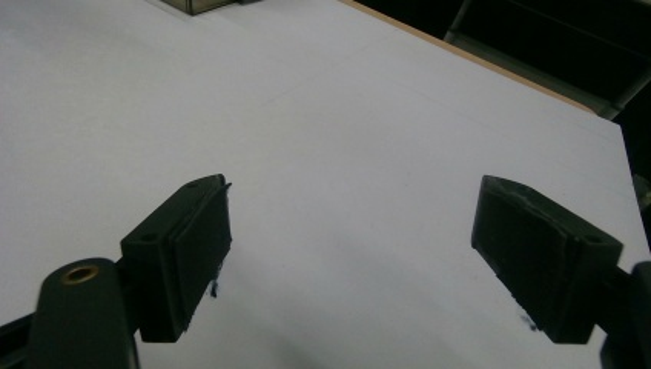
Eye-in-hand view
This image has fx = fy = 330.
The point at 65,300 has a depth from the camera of 5.4 cm.
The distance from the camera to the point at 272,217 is 17.1 cm.
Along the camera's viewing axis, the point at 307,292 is 14.7 cm out.
